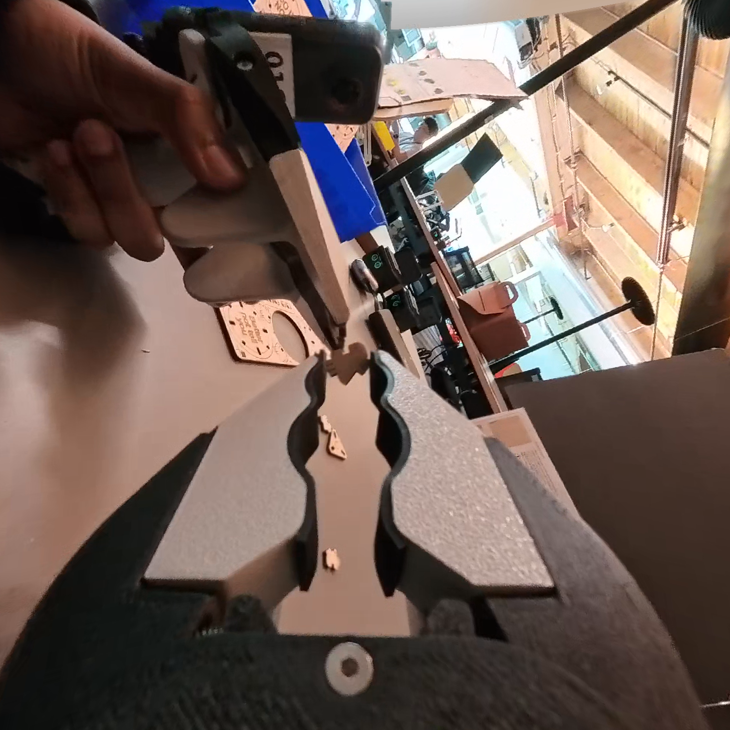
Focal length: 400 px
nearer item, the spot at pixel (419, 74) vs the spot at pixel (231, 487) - The spot at pixel (231, 487)
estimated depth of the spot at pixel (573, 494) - 42.9 centimetres
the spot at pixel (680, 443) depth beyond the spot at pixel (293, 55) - 24.2 centimetres
